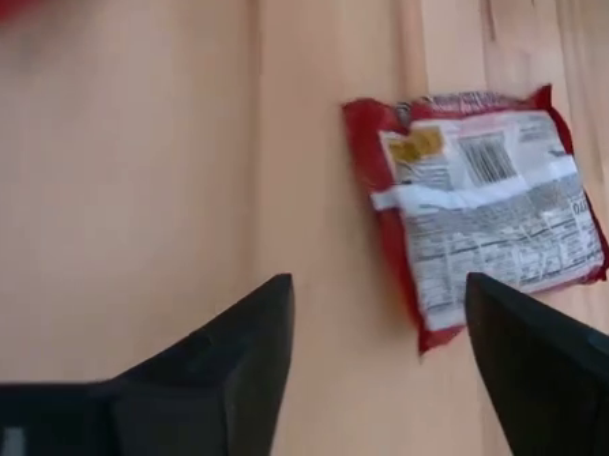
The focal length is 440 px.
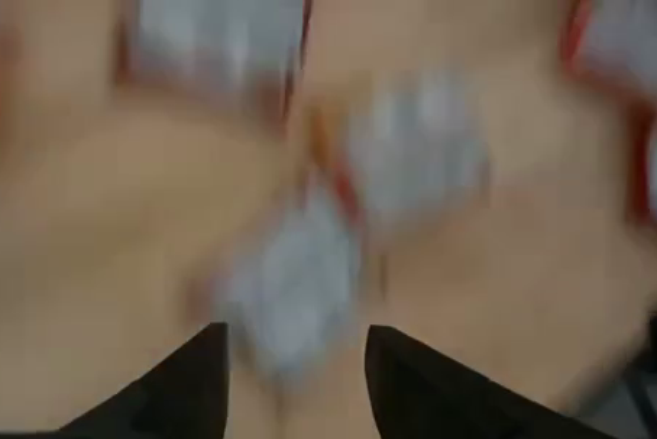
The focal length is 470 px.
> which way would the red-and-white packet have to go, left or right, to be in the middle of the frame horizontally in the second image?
Right.
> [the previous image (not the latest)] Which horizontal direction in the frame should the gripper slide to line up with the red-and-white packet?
Right.
